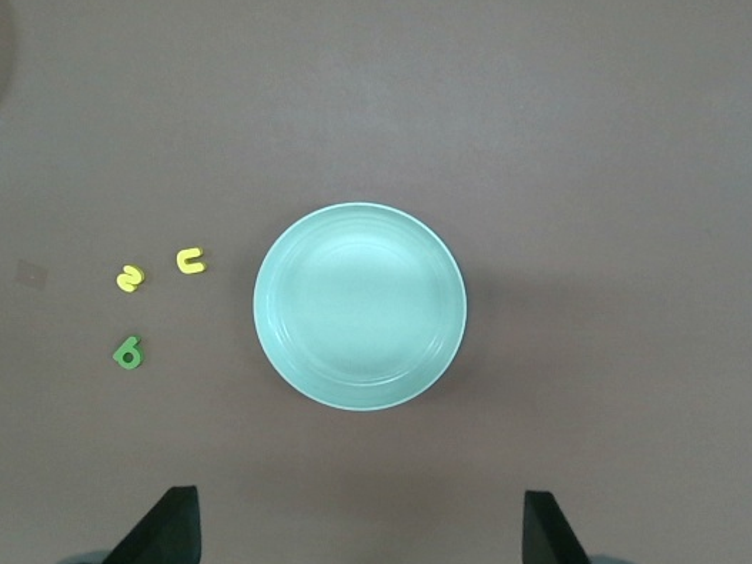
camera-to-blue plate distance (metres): 0.531
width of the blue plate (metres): 0.197
